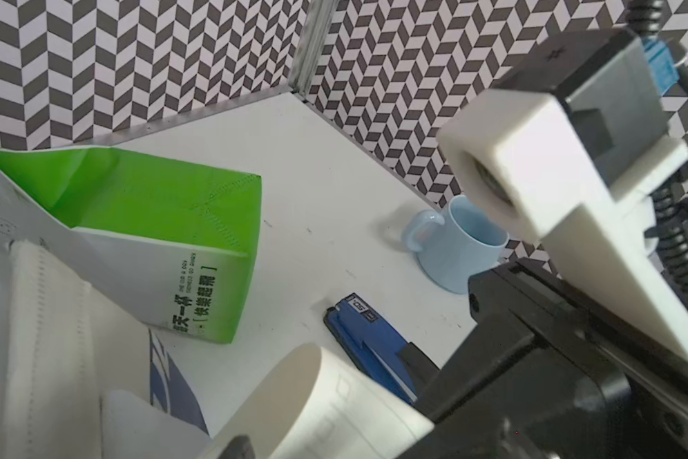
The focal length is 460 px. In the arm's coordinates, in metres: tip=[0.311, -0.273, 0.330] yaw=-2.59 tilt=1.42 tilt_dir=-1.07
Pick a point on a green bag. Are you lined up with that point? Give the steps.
Green bag: pixel (151, 223)
Going straight down, the gripper lands: below the picture
Gap right in the picture ≈ -0.102 m
Gap up in the picture ≈ 0.235 m
Picture right, in the arm's axes = (cos(yaw), sin(yaw)) = (cos(-2.59), sin(-2.59)) = (-0.852, -0.524)
Picture up, in the arm's axes = (-sin(yaw), cos(yaw)) = (0.524, -0.852)
Move = gap right × picture right + gap up × picture up = -0.102 × (-0.852, -0.524) + 0.235 × (0.524, -0.852) = (0.210, -0.147) m
Target = tip + move = (0.311, -0.273) + (0.210, -0.147) = (0.521, -0.420) m
Distance to move = √(0.210² + (-0.147)²) = 0.256 m
Lined up (within 0.02 m)? 0.256 ≥ 0.02, so no
